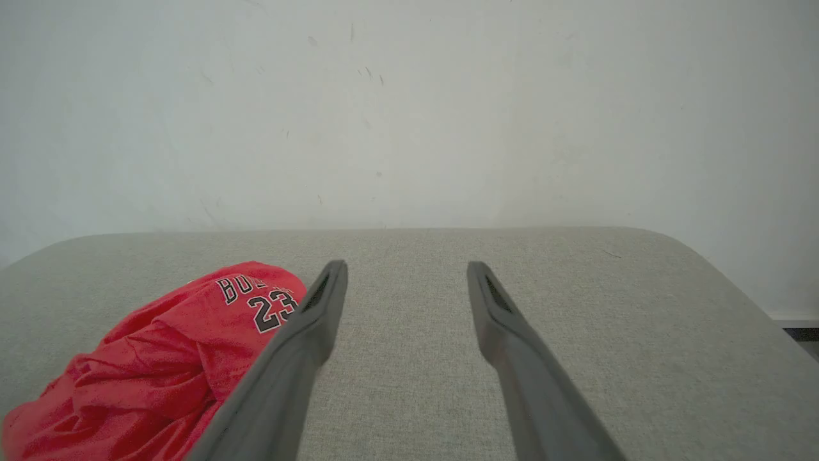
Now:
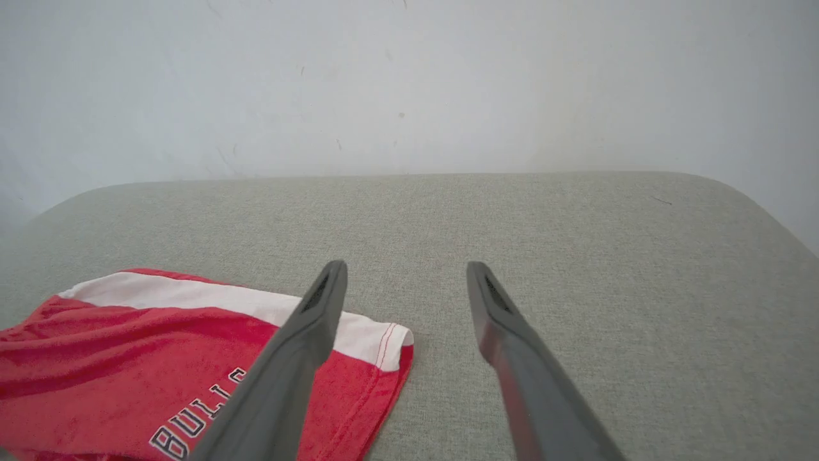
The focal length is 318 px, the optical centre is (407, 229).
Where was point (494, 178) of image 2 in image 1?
[463, 233]
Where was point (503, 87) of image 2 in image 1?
[471, 152]
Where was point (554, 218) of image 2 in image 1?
[516, 271]
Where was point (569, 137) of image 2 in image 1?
[531, 196]
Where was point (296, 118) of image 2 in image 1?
[280, 175]
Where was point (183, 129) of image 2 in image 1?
[168, 182]
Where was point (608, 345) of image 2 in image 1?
hidden
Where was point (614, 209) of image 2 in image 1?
[570, 262]
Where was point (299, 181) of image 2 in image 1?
[279, 235]
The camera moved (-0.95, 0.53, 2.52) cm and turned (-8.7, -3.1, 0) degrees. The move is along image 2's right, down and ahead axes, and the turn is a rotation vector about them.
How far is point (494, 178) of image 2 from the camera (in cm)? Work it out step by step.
Same point in image 1: (463, 233)
Lens distortion: small
With the camera's turn undone = (463, 233) rotated by (8.7, 3.1, 0) degrees = (482, 184)
Disparity in x = 482 - 494 = -12 px
Pixels from centre = 482 - 407 = 75 px
Depth = (focal length * move right - pixels from centre * move ahead) / disparity = (318 * (-0.95) - 75 * 2.52) / (-12) = (-302.1 - 189) / (-12) = -491.1 / (-12) = 40.9 cm
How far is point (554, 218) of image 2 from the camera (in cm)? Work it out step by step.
Same point in image 1: (516, 271)
Lens distortion: small
With the camera's turn undone = (516, 271) rotated by (8.7, 3.1, 0) degrees = (535, 223)
Disparity in x = 535 - 554 = -19 px
Pixels from centre = 535 - 407 = 128 px
Depth = (focal length * move right - pixels from centre * move ahead) / disparity = (318 * (-0.95) - 128 * 2.52) / (-19) = (-302.1 - 322.56) / (-19) = -624.66 / (-19) = 32.9 cm
